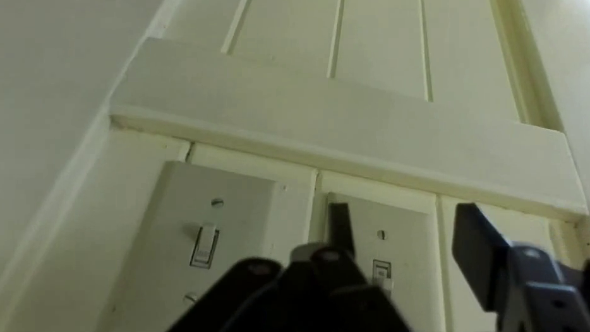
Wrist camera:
distance camera to the point at column 397, row 197	30 centimetres
the point at column 76, row 269 depth (from camera)	23 centimetres
camera-to-point at column 549, row 258 distance	12 centimetres
viewer distance to the point at column 306, row 206	28 centimetres
